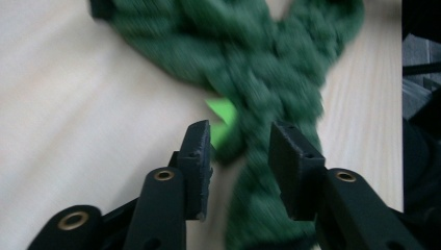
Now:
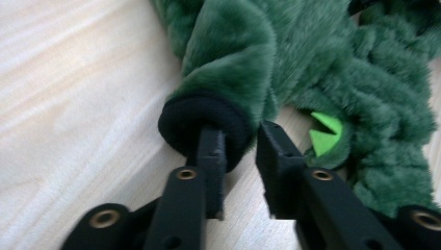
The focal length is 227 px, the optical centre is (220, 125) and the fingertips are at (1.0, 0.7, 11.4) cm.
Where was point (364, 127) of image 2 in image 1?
[250, 111]
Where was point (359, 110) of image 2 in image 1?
[247, 95]
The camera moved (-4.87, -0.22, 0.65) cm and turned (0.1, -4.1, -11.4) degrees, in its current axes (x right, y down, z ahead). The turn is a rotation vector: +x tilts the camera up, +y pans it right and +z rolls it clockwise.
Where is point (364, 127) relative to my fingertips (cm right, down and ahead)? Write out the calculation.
In image 1: (250, 111)
Lens distortion: small
With the camera's turn undone = (250, 111) rotated by (-0.1, 4.1, 11.4) degrees = (269, 119)
Shift in x = 269 - 364 = -95 px
Pixels from centre = 269 - 220 = 49 px
Depth = (focal length × move right - pixels from centre × move ahead) / shift = (227 × (-4.87) - 49 × 0.65) / (-95) = (-1105.49 - 31.85) / (-95) = -1137.34 / (-95) = 12.0 cm
Right of the camera = (x - centre x) × depth / focal length = (364 - 220) × 12.0 / 227 = 7.6 cm
Down from the camera = (y - centre y) × depth / focal length = (127 - 125) × 12.0 / 227 = 0.1 cm
From the fingertips = (right, down, depth) - fingertips = (7.6, 0.1, 12.0) - (1.0, 0.7, 11.4) = (6.6, -0.6, 0.6) cm
Would closing now pinch that exact spot? no
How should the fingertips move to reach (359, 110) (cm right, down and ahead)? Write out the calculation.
In image 1: (247, 95)
Lens distortion: small
With the camera's turn undone = (247, 95) rotated by (-0.1, 4.1, 11.4) degrees = (269, 103)
Shift in x = 269 - 359 = -90 px
Pixels from centre = 269 - 220 = 49 px
Depth = (focal length × move right - pixels from centre × move ahead) / shift = (227 × (-4.87) - 49 × 0.65) / (-90) = (-1105.49 - 31.85) / (-90) = -1137.34 / (-90) = 12.6 cm
Right of the camera = (x - centre x) × depth / focal length = (359 - 220) × 12.6 / 227 = 7.7 cm
Down from the camera = (y - centre y) × depth / focal length = (110 - 125) × 12.6 / 227 = -0.8 cm
From the fingertips = (right, down, depth) - fingertips = (7.7, -0.8, 12.6) - (1.0, 0.7, 11.4) = (6.7, -1.5, 1.2) cm
Would closing now pinch that exact spot? no
